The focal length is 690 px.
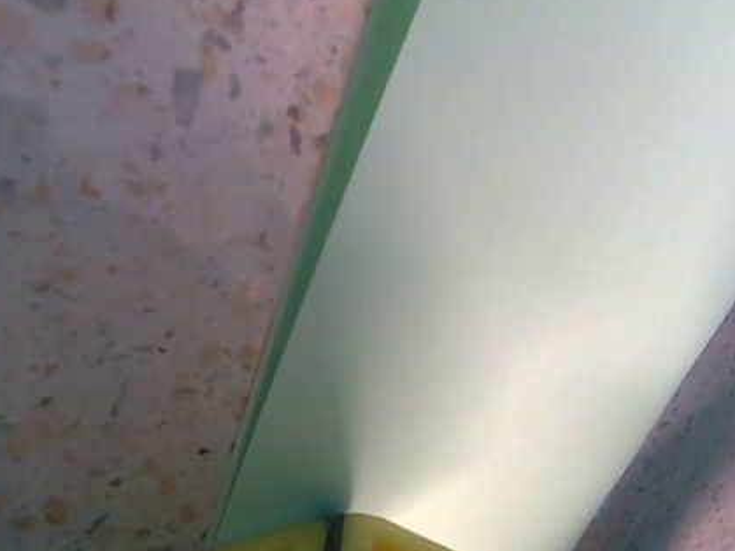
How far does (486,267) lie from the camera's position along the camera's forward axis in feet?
0.287

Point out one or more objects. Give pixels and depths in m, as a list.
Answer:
- paper (562, 227): 0.094 m

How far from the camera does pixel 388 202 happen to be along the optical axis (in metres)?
0.072

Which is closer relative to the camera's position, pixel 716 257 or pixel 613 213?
pixel 613 213

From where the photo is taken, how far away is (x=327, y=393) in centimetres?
7.9

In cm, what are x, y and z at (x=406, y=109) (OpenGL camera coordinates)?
(0.4, 1.6, -6.8)

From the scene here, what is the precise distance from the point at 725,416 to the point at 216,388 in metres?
0.161

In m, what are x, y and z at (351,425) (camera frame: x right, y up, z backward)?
(-0.002, -0.019, -0.084)

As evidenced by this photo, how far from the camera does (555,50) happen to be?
0.255 ft

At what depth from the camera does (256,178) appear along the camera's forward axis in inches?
2.38

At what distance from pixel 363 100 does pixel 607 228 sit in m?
0.052

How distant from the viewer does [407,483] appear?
3.85 inches

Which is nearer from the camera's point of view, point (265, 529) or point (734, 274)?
point (265, 529)

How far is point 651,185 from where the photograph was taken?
10.5cm

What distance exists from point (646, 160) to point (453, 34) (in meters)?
0.046

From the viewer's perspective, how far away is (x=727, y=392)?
174mm

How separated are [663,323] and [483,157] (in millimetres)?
71

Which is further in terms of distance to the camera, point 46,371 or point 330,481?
point 330,481
